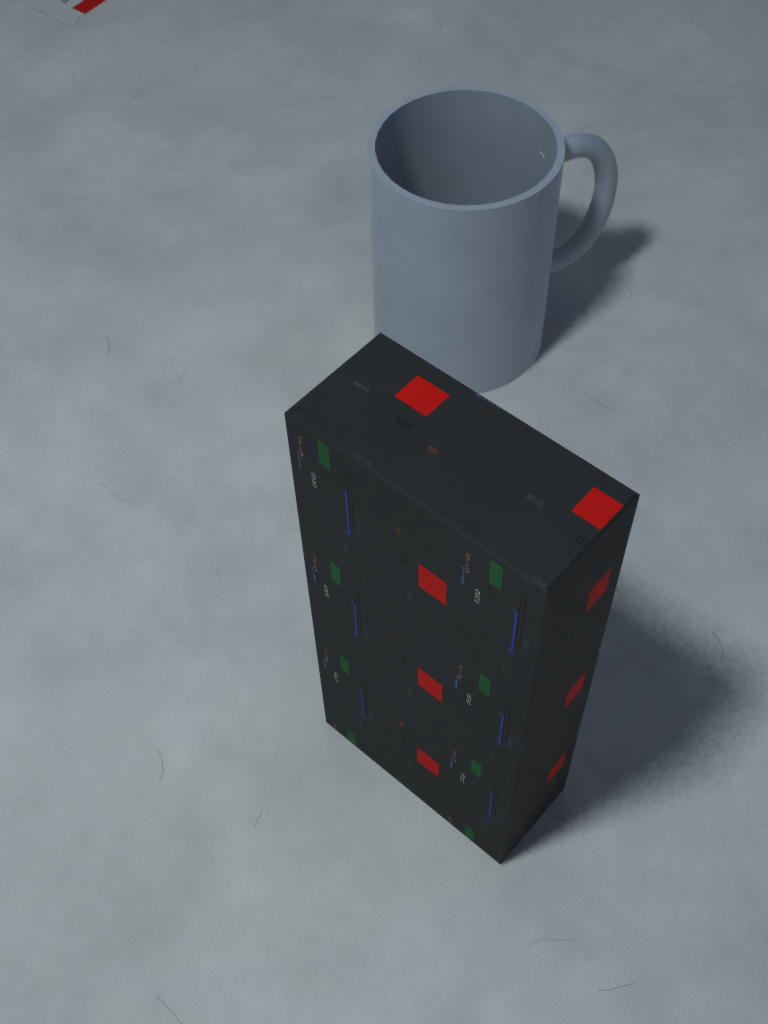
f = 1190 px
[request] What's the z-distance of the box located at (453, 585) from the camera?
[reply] 29 centimetres
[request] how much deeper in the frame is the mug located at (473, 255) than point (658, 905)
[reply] 7 centimetres
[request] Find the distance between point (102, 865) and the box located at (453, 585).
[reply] 19 centimetres
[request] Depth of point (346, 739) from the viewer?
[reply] 43 centimetres
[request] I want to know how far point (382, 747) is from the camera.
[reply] 41 centimetres
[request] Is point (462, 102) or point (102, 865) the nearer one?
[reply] point (102, 865)
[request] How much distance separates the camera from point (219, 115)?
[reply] 65 centimetres
